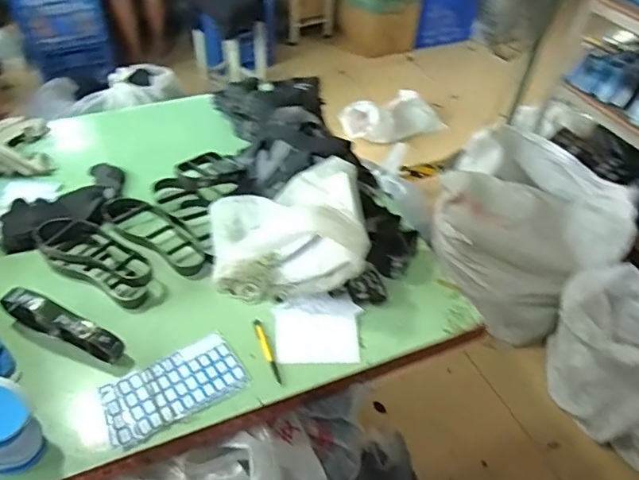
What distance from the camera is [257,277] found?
3.429 feet

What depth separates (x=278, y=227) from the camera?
94.3 centimetres

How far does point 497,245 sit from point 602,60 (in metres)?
0.669

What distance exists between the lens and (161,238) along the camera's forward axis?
111.9cm

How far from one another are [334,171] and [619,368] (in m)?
1.073

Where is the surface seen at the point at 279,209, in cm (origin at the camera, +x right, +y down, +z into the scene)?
(-7.7, -5.9, 97.7)

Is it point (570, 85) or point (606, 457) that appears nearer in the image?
point (606, 457)

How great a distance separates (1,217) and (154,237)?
1.121ft

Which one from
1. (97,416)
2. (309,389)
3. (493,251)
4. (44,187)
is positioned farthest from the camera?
(493,251)

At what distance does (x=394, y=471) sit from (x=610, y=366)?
71.9cm

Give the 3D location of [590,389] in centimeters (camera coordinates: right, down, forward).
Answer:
(84.0, 46.1, 157.7)

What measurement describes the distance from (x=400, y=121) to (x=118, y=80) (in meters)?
1.383

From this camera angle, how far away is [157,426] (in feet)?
2.730

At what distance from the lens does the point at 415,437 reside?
1601 mm

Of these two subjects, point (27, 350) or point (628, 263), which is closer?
point (27, 350)

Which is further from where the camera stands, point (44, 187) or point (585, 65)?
point (585, 65)

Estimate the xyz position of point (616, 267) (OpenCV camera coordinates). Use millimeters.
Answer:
(904, 83, 1551)

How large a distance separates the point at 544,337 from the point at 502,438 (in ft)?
1.329

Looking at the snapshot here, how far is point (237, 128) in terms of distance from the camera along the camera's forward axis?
140.8cm

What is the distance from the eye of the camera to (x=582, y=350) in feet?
5.181

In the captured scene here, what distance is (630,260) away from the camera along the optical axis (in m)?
1.643

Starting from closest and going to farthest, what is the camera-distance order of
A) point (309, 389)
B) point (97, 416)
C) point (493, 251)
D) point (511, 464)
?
point (97, 416), point (309, 389), point (511, 464), point (493, 251)

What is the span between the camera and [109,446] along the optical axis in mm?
802
